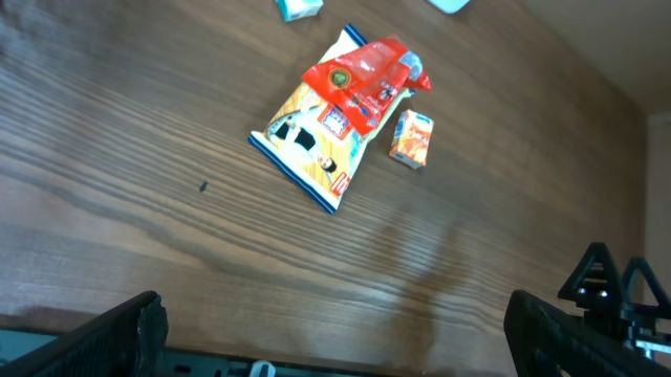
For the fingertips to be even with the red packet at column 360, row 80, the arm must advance 0.370 metres.
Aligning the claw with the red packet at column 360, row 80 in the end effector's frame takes 0.029 metres to the right and 0.008 metres up.
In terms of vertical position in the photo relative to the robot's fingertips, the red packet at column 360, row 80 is further up.
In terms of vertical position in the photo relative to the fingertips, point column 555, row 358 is further down.
